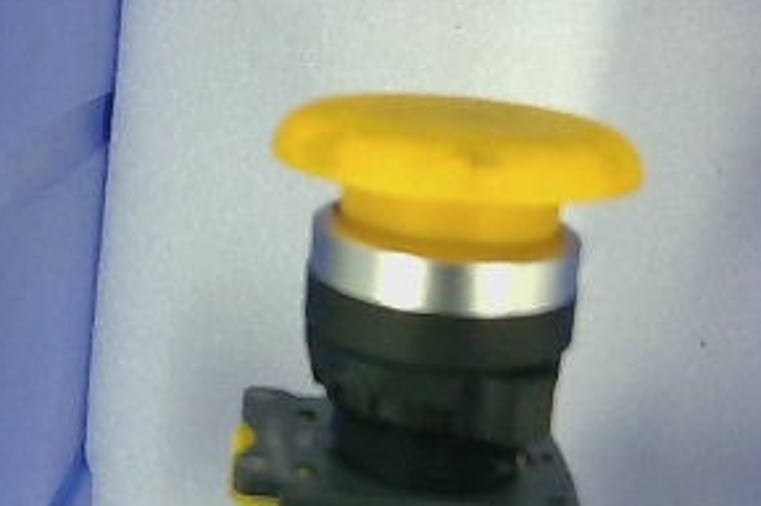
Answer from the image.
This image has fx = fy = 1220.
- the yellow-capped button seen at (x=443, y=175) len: 4 cm.
